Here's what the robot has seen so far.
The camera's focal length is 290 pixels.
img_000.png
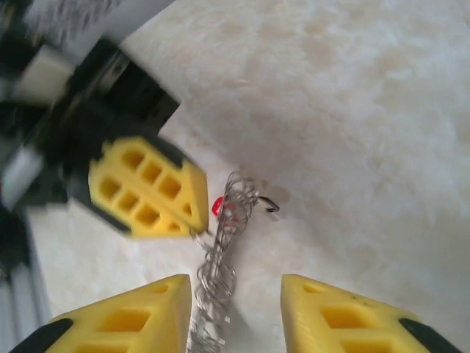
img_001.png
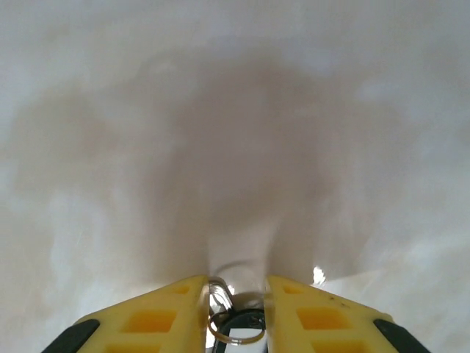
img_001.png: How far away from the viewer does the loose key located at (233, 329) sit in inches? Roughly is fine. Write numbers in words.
Four inches
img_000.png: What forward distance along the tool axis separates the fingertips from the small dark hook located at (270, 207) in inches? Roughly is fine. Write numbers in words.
Eight inches
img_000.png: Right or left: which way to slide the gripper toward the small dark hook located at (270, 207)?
Right
